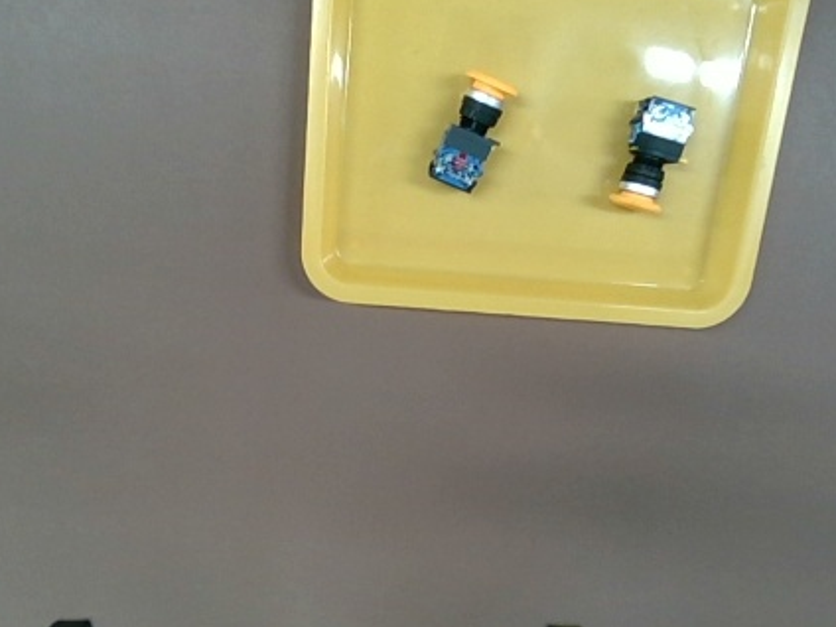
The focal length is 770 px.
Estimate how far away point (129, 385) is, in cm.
61.5
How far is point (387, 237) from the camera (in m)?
0.582
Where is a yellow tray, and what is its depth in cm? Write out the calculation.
Position in the image: (598, 16)
Endpoints: (311, 100), (778, 136)
Span in pixels = √((778 - 311)² + (136 - 100)²) = 468 px
Actual span ≈ 33.3 cm
Distance from the camera = focal length × actual span / span in pixels = 770 × 33.3 / 468 = 54.8 cm
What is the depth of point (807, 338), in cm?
60.0
